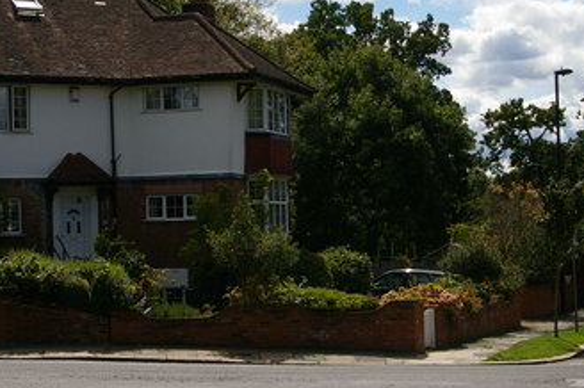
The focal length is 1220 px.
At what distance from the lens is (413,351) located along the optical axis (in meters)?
26.4

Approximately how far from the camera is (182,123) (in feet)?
117

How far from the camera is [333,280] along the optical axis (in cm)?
3293

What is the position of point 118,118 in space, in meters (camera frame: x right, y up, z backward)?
(-5.14, 2.25, -36.56)

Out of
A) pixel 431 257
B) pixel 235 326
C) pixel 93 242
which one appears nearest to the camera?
pixel 235 326

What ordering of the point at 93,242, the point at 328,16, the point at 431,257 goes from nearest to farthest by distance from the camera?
the point at 93,242
the point at 431,257
the point at 328,16

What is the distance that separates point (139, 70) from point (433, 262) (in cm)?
1427

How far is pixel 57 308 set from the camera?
26.8 m

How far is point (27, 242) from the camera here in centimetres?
3555

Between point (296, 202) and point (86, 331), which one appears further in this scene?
point (296, 202)

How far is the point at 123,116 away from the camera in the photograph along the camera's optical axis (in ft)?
120

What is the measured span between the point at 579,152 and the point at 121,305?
4855cm

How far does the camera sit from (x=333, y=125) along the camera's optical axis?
4760cm

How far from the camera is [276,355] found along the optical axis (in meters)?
25.5

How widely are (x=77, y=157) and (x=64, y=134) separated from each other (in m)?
0.78

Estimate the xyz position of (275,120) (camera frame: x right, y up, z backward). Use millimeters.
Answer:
(-509, 2238, -37043)

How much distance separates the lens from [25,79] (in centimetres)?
3501

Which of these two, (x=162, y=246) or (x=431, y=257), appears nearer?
(x=162, y=246)

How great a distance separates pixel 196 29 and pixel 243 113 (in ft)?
13.2

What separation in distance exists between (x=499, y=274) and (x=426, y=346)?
7219 mm

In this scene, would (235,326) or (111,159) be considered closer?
(235,326)

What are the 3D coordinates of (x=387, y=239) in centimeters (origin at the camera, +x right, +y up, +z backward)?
(384, -183, -4915)

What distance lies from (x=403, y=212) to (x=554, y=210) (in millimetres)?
15600
